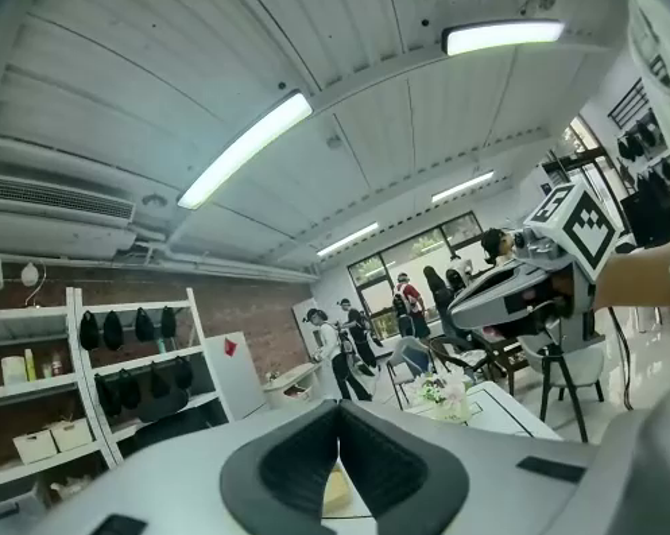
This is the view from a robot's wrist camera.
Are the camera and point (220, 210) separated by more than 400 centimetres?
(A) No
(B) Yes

A

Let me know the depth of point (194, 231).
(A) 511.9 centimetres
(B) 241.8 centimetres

B

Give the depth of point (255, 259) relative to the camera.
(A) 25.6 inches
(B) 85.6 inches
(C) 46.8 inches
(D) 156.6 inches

D

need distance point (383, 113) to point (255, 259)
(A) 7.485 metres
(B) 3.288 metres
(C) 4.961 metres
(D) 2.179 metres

B

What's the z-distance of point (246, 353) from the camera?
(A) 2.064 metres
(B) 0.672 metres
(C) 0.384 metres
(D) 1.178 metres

A

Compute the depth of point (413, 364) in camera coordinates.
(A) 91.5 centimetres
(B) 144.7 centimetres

B

